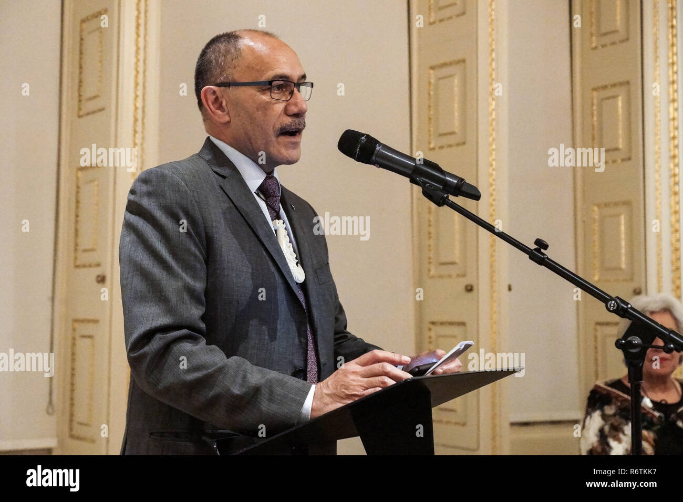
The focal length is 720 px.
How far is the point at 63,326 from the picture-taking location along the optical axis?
3.70 meters

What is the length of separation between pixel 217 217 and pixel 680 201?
10.6ft

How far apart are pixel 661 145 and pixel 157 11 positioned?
2.84 meters

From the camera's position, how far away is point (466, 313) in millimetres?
3988

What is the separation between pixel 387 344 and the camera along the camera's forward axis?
404 cm

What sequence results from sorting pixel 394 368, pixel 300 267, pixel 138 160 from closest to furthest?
1. pixel 394 368
2. pixel 300 267
3. pixel 138 160

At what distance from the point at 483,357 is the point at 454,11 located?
1.93 meters

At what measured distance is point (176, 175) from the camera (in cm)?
174

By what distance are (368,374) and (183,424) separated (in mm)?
487

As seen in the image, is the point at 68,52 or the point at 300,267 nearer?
the point at 300,267

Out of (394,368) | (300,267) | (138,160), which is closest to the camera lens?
(394,368)

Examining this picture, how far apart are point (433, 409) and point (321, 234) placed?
2217 mm

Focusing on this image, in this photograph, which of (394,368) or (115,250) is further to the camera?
(115,250)

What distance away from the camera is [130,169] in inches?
136

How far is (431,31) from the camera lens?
417 cm

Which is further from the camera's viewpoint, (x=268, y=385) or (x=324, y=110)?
(x=324, y=110)

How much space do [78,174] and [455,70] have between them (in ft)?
6.91

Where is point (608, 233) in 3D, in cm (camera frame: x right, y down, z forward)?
(159, -10, 430)

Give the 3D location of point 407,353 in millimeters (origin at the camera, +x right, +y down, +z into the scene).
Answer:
(380, 585, 4145)

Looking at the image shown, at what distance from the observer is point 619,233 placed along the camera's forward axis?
4.24 metres

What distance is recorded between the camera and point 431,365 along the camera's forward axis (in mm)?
1556

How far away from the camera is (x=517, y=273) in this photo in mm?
4301

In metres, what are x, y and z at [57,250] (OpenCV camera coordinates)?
(-1.47, 0.00, 3.75)
